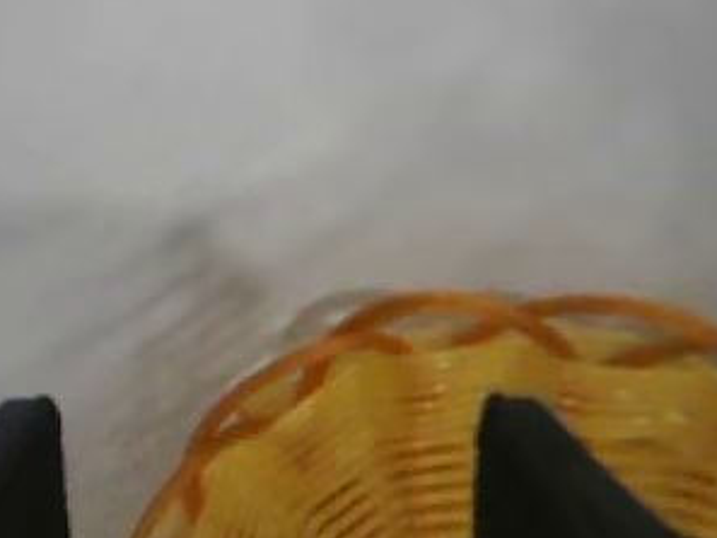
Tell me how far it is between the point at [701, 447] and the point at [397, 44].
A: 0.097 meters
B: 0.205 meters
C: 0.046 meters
A

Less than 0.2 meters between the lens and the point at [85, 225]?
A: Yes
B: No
B

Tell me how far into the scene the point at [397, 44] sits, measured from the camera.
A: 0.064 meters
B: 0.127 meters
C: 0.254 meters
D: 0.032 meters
C

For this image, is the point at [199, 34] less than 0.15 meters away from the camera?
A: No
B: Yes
A

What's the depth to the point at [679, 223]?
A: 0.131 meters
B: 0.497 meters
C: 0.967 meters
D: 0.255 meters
D

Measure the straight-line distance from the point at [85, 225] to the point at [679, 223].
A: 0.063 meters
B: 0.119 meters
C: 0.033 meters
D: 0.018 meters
B

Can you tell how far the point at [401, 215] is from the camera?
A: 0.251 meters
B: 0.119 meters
A

